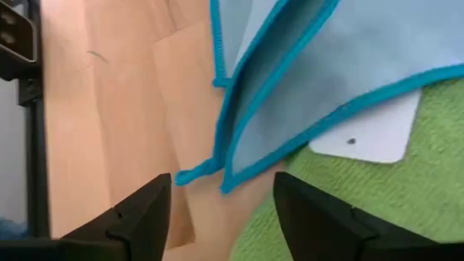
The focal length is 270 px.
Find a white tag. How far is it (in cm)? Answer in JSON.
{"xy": [369, 138], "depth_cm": 11.7}
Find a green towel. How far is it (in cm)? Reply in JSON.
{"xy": [408, 191], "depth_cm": 10.8}
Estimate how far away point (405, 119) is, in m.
0.115
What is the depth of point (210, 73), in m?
0.168
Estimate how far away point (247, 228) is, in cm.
12.9
